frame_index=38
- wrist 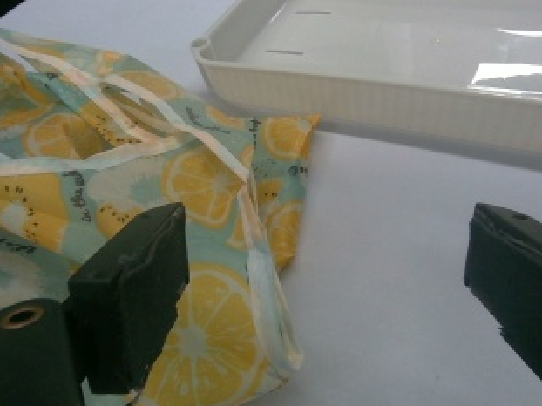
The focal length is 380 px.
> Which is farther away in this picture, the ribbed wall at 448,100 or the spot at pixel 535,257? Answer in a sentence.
It's the ribbed wall at 448,100.
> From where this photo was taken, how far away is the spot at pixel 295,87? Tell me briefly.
Approximately 245 millimetres.
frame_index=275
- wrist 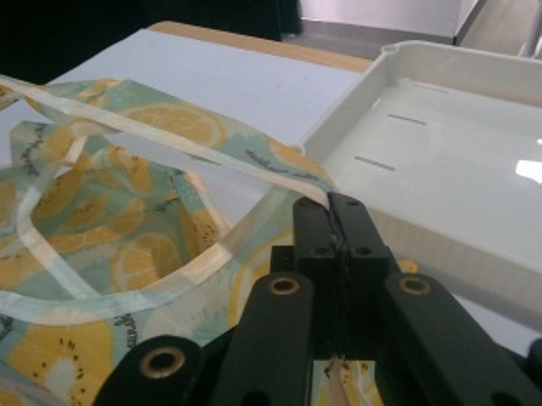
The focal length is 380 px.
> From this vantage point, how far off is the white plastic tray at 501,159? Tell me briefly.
279 millimetres.
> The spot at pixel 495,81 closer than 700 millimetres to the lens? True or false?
true
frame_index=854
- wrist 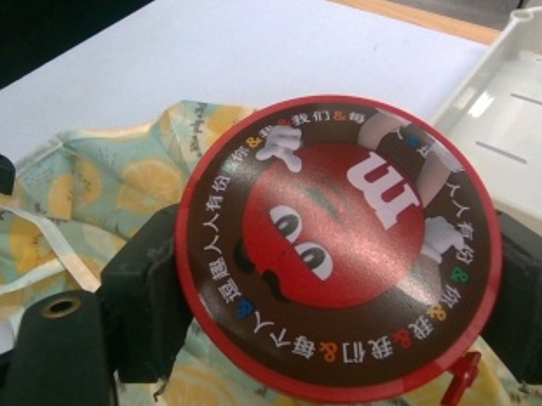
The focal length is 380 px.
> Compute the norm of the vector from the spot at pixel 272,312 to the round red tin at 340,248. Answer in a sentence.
I get 18 millimetres.
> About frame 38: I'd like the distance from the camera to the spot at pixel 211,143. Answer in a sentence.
It's about 175 millimetres away.
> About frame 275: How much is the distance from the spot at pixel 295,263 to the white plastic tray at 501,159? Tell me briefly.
Just about 267 millimetres.
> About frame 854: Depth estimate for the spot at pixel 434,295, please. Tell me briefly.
Maybe 69 millimetres.
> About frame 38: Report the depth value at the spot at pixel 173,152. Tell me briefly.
180 millimetres from the camera.
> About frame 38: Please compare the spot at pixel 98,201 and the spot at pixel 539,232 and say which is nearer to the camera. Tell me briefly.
The spot at pixel 539,232, by the look of it.
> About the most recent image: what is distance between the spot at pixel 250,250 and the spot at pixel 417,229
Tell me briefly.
Looks like 34 millimetres.
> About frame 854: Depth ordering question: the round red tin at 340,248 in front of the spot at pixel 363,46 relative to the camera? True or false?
true
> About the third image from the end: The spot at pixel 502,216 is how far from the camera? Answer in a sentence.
It's roughly 82 millimetres from the lens.
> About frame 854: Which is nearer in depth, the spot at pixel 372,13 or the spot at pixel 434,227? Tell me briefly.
The spot at pixel 434,227, I think.
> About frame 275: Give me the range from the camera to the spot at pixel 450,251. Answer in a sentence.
It's about 207 millimetres away.
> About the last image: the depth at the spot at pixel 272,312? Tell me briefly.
Roughly 70 millimetres.
